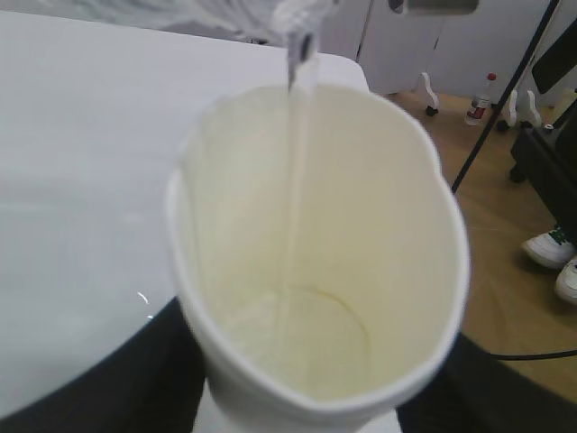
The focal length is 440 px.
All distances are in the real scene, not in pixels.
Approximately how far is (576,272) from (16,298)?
1272mm

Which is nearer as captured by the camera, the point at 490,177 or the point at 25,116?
the point at 25,116

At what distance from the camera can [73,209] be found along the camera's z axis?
0.887ft

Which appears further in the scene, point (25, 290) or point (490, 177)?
point (490, 177)

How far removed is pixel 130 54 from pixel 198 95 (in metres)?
0.096

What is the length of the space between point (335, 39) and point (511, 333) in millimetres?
1152

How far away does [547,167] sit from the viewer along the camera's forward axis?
29.7 cm

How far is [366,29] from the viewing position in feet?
5.479

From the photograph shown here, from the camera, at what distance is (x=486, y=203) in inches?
58.38

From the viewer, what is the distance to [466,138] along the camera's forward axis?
1.835 metres

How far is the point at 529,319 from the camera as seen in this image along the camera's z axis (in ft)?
3.696

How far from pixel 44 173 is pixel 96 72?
0.146m

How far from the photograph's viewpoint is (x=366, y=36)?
5.552 ft

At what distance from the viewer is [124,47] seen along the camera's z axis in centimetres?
44.5

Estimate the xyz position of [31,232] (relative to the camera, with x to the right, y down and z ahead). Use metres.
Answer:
(-0.145, 0.017, 0.252)

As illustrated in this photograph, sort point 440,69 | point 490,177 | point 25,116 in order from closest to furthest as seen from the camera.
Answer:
point 25,116 → point 490,177 → point 440,69

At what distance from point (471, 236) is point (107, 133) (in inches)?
48.39

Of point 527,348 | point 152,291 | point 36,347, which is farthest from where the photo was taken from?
point 527,348

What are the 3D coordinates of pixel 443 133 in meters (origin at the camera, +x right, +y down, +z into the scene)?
(0.637, -0.279, 1.838)

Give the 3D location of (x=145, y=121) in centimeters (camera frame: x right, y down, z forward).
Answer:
(-11.3, -6.4, 35.3)

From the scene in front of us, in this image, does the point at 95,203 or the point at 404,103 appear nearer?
the point at 95,203

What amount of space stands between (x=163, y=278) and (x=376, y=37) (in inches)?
65.57

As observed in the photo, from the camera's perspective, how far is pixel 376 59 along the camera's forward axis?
178.7cm
